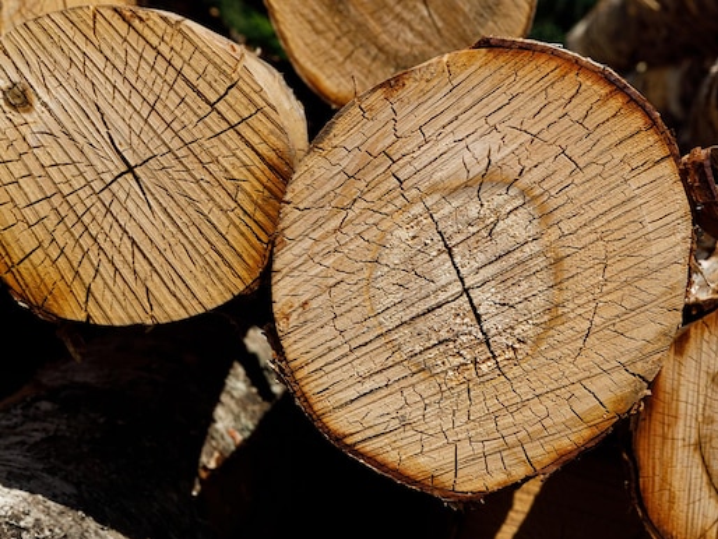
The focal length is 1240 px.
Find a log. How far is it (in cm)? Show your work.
Position in the image: (481, 266)
Endpoints: (372, 467), (594, 64)
Apparent size = sqrt((594 - 372)^2 + (467 - 64)^2) = 460 px
Actual size: about 26.0 cm
Distance = focal length * actual size / apparent size = 1240 * 26.0 / 460 = 70.1 cm
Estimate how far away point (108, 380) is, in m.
0.917
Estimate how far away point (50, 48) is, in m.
0.725
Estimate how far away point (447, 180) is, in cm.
69.6
